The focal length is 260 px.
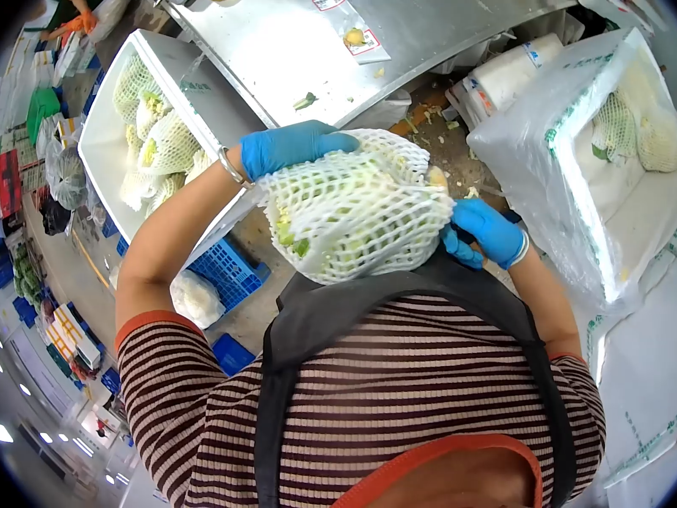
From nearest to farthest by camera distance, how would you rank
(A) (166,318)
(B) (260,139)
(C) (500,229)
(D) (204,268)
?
(A) (166,318) → (B) (260,139) → (C) (500,229) → (D) (204,268)

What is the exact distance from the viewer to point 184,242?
26.0 centimetres

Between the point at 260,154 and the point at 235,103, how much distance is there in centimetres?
41.5

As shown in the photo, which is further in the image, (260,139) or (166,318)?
(260,139)

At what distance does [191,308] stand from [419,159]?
5.129 feet

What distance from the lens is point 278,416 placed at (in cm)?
14.1

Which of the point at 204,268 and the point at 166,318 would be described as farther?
the point at 204,268

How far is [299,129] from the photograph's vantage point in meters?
0.275

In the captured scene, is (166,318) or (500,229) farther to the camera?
(500,229)

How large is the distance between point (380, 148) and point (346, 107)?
0.290 m

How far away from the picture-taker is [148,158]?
466 millimetres

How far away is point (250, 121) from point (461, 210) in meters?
0.515

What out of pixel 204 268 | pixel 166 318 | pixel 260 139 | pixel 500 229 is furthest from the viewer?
pixel 204 268

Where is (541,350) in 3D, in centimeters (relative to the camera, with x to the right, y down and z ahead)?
(17.4, 8.5, 16.3)

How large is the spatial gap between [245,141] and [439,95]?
1270 millimetres

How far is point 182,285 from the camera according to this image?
138.2 centimetres

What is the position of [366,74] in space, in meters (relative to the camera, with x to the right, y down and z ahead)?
(0.057, -0.401, 0.479)

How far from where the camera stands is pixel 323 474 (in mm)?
113

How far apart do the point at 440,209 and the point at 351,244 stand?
9.1 centimetres

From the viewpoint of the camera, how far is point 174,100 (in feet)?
1.269

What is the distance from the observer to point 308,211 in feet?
0.781

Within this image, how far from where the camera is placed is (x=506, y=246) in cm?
28.3

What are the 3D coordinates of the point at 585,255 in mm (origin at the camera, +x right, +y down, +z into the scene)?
(472, 4, 328)
